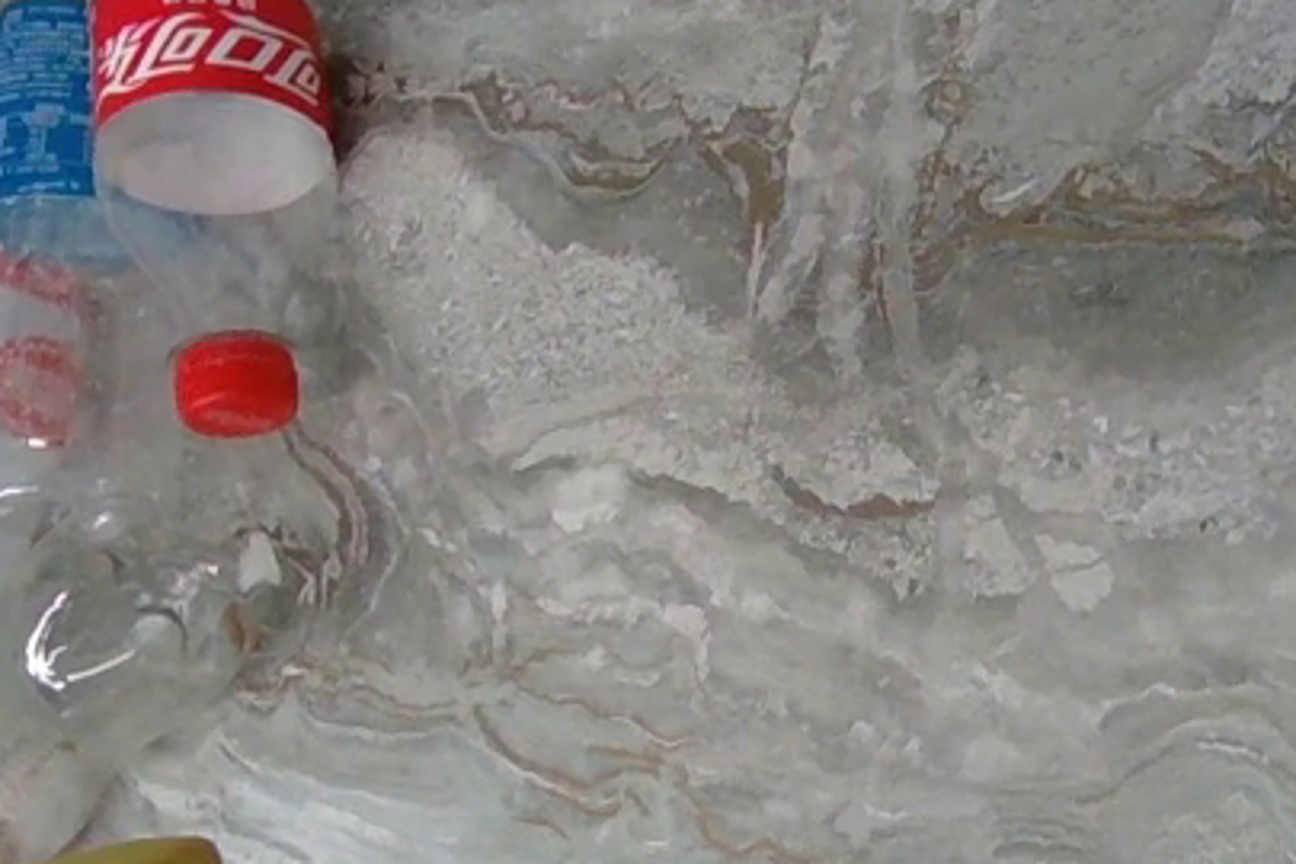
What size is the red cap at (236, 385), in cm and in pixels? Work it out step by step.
True size ≈ 2.8 cm
Endpoints: (236, 331), (236, 436)
Size in the image = 436 - 331 = 105 px
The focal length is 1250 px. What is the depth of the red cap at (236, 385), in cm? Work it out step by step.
Depth = focal length × true size / size in the image = 1250 × 2.8 / 105 = 33.3 cm
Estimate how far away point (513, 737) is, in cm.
29.9
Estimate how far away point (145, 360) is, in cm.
35.4
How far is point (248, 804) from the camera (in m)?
0.352
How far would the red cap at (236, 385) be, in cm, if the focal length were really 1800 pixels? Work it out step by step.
Depth = focal length × true size / size in the image = 1800 × 2.8 / 105 = 48.0 cm
